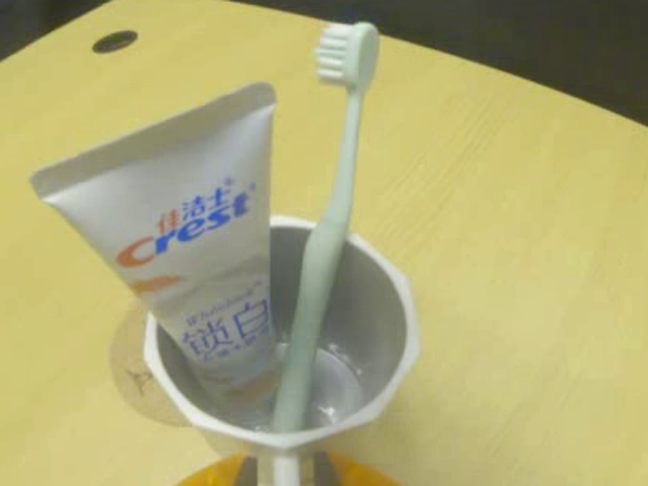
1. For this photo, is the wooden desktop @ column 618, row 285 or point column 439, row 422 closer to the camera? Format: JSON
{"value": "point column 439, row 422"}
